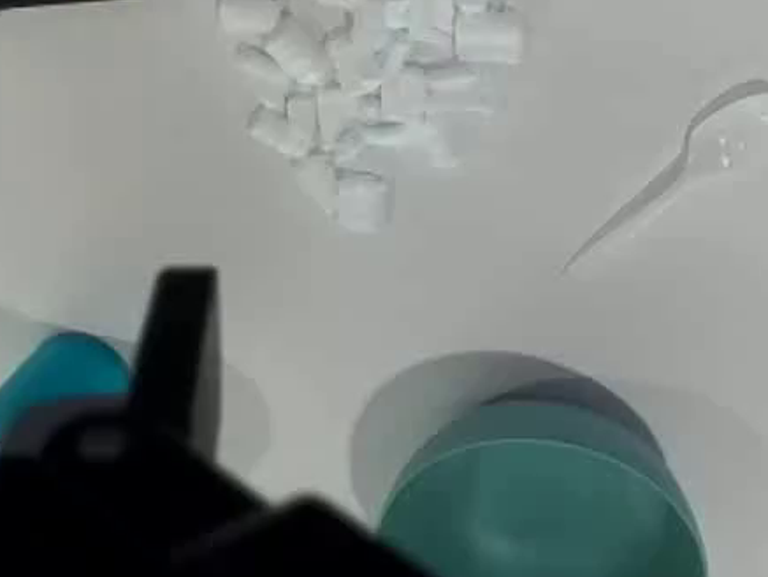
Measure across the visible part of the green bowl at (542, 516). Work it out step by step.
Real span: about 16.5 cm
Opposite edges: (382, 516), (682, 495)
Span in pixels = sqrt((682 - 382)^2 + (516 - 495)^2) = 301 px
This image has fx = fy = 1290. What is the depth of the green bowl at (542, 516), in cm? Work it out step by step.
Distance = focal length * real span / span in pixels = 1290 * 16.5 / 301 = 70.7 cm
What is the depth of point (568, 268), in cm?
65.4
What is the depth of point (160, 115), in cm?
65.9
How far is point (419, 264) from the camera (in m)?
0.673
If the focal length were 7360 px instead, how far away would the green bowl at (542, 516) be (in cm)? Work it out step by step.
Distance = focal length * real span / span in pixels = 7360 * 16.5 / 301 = 403.5 cm
